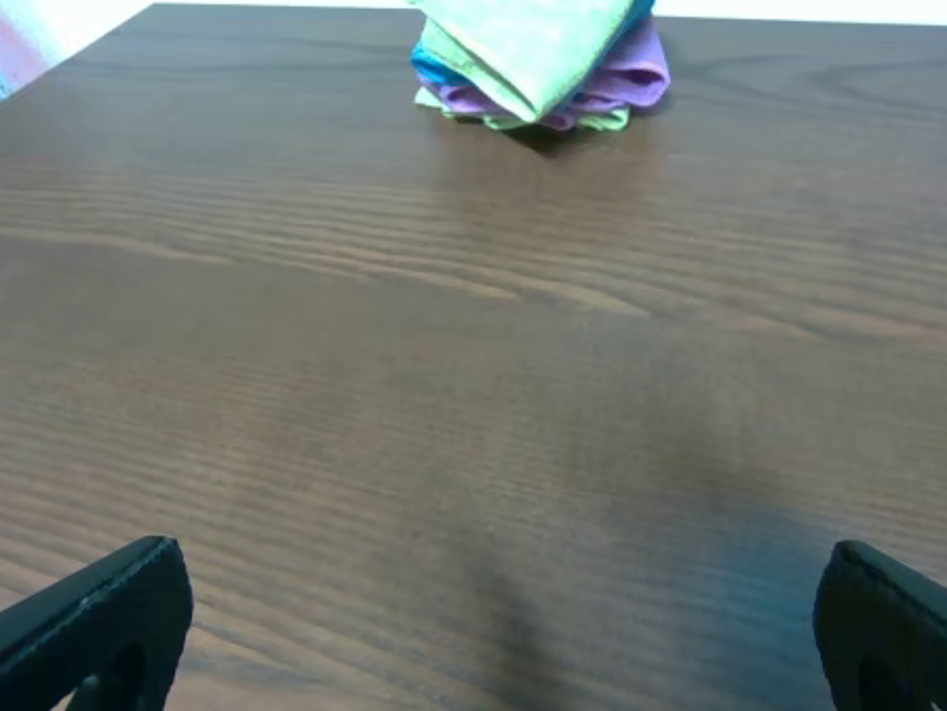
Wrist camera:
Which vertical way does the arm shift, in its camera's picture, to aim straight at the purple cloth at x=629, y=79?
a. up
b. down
a
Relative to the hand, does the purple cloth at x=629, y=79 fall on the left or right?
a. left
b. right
b
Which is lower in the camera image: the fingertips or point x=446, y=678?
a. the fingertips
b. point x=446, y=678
b
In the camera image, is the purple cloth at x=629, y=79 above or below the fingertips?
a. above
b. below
a
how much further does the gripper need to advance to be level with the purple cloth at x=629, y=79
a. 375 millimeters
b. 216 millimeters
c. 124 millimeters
a
